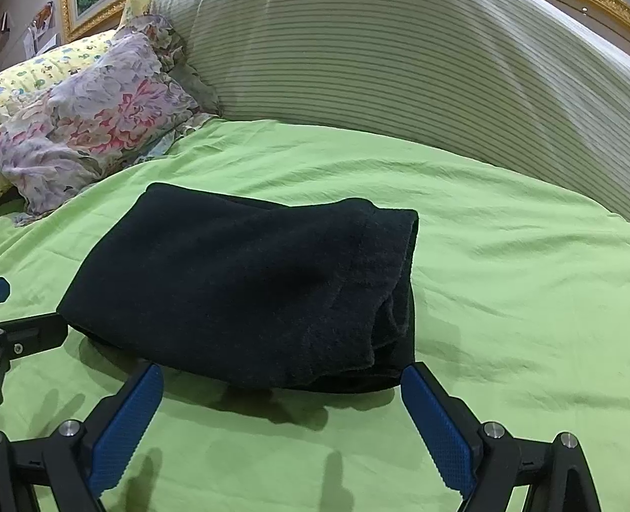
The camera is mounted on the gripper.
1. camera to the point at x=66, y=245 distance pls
Close to 27.7cm.
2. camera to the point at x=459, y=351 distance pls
Close to 19.8cm.
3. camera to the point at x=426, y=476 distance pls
Close to 13.5cm.
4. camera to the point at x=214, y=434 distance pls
Close to 15.0cm.
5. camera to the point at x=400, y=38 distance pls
Close to 32.5cm.
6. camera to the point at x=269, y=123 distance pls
Close to 45.6cm.
